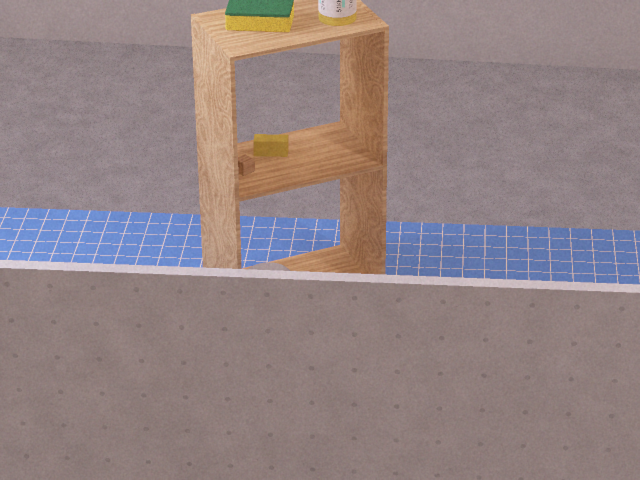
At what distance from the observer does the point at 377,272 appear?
319.2cm

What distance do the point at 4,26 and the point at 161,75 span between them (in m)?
0.570

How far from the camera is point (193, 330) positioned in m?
2.518

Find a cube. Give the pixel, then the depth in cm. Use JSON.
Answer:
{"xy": [245, 165], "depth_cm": 302.7}

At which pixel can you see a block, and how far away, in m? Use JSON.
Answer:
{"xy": [270, 145], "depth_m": 3.081}

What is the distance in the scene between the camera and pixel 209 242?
3.159 m

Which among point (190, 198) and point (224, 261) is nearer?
point (224, 261)

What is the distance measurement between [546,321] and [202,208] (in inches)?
34.25

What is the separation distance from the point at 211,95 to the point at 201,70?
0.163 feet

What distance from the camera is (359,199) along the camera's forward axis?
3195mm

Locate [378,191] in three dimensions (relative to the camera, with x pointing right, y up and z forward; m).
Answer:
(0.099, 0.082, 3.107)

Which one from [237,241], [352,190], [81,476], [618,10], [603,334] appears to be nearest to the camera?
[603,334]

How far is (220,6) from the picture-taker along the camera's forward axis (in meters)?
5.539

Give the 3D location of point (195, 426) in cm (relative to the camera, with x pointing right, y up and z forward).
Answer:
(-17.6, -26.4, 260.4)

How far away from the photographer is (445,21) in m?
5.469

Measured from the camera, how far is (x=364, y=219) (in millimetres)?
3194

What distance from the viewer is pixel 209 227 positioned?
3139mm

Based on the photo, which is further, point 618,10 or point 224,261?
point 618,10

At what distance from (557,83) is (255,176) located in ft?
8.263
